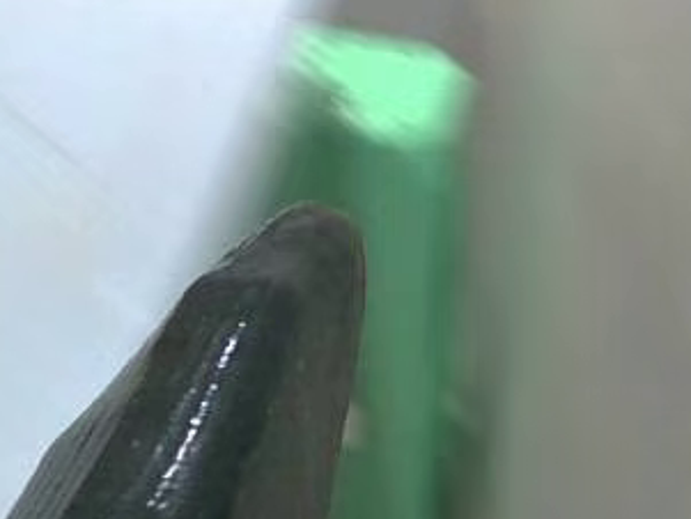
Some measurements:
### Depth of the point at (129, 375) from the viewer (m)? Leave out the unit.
0.072

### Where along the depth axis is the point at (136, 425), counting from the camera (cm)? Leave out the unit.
6.5

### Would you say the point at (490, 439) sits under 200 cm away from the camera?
yes

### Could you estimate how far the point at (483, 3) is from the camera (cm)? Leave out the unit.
72.8

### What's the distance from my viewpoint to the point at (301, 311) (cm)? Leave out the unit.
7.4

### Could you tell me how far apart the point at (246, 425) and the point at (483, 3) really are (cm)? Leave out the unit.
70.7

